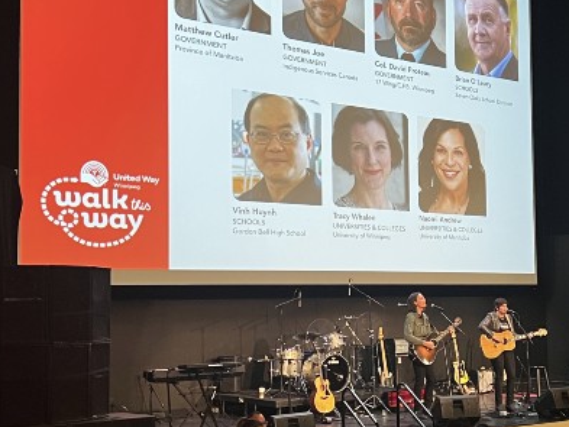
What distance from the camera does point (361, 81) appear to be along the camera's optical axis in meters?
11.0

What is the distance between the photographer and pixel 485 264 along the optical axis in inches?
488

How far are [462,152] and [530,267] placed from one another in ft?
6.09

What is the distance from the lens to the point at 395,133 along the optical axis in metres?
11.3

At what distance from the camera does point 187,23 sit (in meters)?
9.51

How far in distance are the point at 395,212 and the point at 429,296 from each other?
239 cm

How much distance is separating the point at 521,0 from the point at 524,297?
394 cm

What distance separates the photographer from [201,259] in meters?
9.59

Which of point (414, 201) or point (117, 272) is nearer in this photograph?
point (117, 272)

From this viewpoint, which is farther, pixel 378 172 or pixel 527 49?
pixel 527 49

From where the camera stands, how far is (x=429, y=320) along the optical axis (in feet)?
42.8

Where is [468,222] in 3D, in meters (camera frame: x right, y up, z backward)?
(2.12, -0.10, -12.18)

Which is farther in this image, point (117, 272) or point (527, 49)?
point (527, 49)

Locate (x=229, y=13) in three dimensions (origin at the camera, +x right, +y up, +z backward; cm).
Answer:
(-48, 181, -985)

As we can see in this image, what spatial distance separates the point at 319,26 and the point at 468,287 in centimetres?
461

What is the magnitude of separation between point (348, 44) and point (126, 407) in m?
4.38

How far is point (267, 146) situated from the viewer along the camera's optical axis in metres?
10.1

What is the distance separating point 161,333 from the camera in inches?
456

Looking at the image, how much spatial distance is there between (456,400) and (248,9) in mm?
4023

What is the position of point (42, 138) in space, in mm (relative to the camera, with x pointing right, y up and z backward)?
(-1835, 577, -8465)

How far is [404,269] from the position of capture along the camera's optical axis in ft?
37.3
